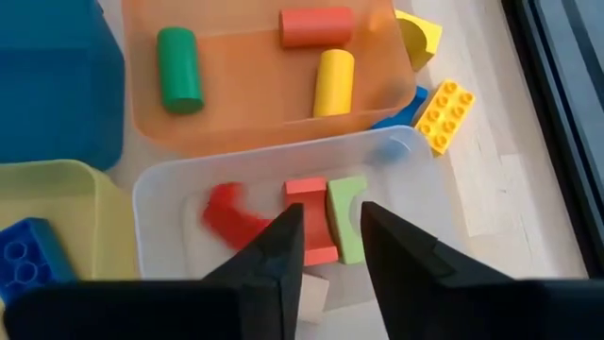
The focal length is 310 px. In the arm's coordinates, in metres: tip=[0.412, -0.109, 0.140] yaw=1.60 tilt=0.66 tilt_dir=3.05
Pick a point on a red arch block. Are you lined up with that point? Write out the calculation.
Red arch block: pixel (311, 222)
Spot straight below the gripper: (297, 245)
Offset right in the picture ≈ 0.010 m
Offset up in the picture ≈ 0.017 m
Picture right, in the arm's axes = (cos(yaw), sin(yaw)) = (cos(1.60), sin(1.60)) = (-0.029, 1.000)
Picture up, in the arm's axes = (-sin(yaw), cos(yaw)) = (-1.000, -0.029)
Move = offset right · picture right + offset up · picture up = 0.010 · (-0.029, 1.000) + 0.017 · (-1.000, -0.029) = (-0.017, 0.010) m
Target = tip + move = (0.412, -0.109) + (-0.017, 0.010) = (0.395, -0.099) m
Length of the move = √((-0.017)² + 0.010²) = 0.01972 m
Lined up (within 0.02 m)? 0.01972 < 0.02, so yes
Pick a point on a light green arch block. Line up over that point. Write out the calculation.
Light green arch block: pixel (346, 219)
Spot straight below the gripper: (297, 245)
Offset right in the picture ≈ 0.034 m
Offset up in the picture ≈ 0.017 m
Picture right, in the arm's axes = (cos(yaw), sin(yaw)) = (cos(1.60), sin(1.60)) = (-0.029, 1.000)
Picture up, in the arm's axes = (-sin(yaw), cos(yaw)) = (-1.000, -0.029)
Move = offset right · picture right + offset up · picture up = 0.034 · (-0.029, 1.000) + 0.017 · (-1.000, -0.029) = (-0.018, 0.034) m
Target = tip + move = (0.412, -0.109) + (-0.018, 0.034) = (0.394, -0.075) m
Length of the move = √((-0.018)² + 0.034²) = 0.038 m
Lined up before moving (within 0.02 m)? 0.038 ≥ 0.02, so no
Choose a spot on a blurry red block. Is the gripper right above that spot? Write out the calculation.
Blurry red block: pixel (231, 217)
Spot straight below the gripper: (297, 245)
Offset right in the picture ≈ -0.049 m
Offset up in the picture ≈ 0.018 m
Picture right, in the arm's axes = (cos(yaw), sin(yaw)) = (cos(1.60), sin(1.60)) = (-0.029, 1.000)
Picture up, in the arm's axes = (-sin(yaw), cos(yaw)) = (-1.000, -0.029)
Move = offset right · picture right + offset up · picture up = -0.049 · (-0.029, 1.000) + 0.018 · (-1.000, -0.029) = (-0.017, -0.050) m
Target = tip + move = (0.412, -0.109) + (-0.017, -0.050) = (0.395, -0.159) m
Length of the move = √((-0.017)² + (-0.050)²) = 0.053 m
Lined up (within 0.02 m)? 0.053 ≥ 0.02, so no
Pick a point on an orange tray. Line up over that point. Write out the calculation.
Orange tray: pixel (144, 130)
Spot straight below the gripper: (297, 245)
Offset right in the picture ≈ -0.101 m
Offset up in the picture ≈ 0.064 m
Picture right, in the arm's axes = (cos(yaw), sin(yaw)) = (cos(1.60), sin(1.60)) = (-0.029, 1.000)
Picture up, in the arm's axes = (-sin(yaw), cos(yaw)) = (-1.000, -0.029)
Move = offset right · picture right + offset up · picture up = -0.101 · (-0.029, 1.000) + 0.064 · (-1.000, -0.029) = (-0.061, -0.103) m
Target = tip + move = (0.412, -0.109) + (-0.061, -0.103) = (0.351, -0.212) m
Length of the move = √((-0.061)² + (-0.103)²) = 0.120 m
Lined up before moving (within 0.02 m)? 0.120 ≥ 0.02, so no
